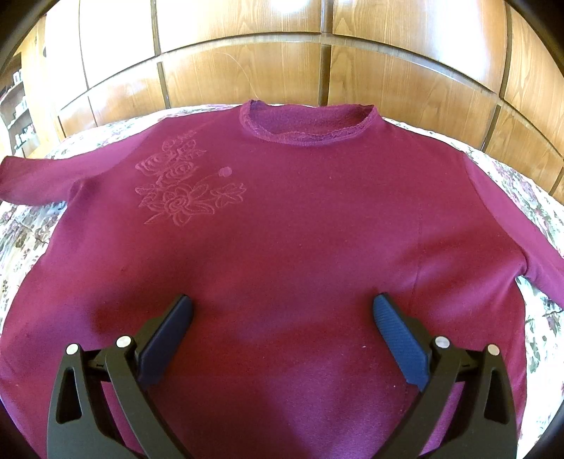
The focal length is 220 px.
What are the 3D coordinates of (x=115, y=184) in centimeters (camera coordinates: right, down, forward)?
(-17.9, -5.7, 17.8)

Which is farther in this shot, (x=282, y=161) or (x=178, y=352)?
(x=282, y=161)

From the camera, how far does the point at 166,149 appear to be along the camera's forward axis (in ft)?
0.67

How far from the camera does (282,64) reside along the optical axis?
33.8 centimetres

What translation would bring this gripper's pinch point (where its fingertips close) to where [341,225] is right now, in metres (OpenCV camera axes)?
(0.038, -0.044, 0.012)

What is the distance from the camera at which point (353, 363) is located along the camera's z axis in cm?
9.1

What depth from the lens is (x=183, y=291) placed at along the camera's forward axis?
0.12 m

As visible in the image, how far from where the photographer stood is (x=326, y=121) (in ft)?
0.74

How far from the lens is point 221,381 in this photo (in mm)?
86

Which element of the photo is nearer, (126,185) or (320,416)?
(320,416)

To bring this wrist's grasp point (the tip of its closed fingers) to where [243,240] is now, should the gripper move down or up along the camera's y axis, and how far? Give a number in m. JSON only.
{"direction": "up", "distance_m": 0.034}

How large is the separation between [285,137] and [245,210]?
3.87 inches

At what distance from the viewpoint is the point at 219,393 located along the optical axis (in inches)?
3.22

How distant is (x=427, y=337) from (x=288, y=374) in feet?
0.21

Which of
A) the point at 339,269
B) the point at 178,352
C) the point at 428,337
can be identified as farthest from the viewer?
the point at 339,269

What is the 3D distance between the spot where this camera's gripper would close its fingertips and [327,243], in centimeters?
4.2

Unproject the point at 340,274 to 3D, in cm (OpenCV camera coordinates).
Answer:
(3.4, 2.1, 12.1)

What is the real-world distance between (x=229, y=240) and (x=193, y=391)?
9.3 cm

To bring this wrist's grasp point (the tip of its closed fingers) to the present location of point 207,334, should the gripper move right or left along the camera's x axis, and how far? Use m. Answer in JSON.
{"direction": "left", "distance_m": 0.040}

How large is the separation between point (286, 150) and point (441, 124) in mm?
401

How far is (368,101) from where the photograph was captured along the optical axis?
354 millimetres

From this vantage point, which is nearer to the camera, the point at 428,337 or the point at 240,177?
the point at 428,337

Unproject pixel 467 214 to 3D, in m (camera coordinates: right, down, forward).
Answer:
(0.169, -0.021, 0.144)

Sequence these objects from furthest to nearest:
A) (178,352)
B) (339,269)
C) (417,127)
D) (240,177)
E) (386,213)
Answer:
(417,127)
(240,177)
(386,213)
(339,269)
(178,352)

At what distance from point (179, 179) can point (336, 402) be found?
0.652ft

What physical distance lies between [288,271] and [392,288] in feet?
0.21

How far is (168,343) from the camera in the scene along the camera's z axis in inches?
3.14
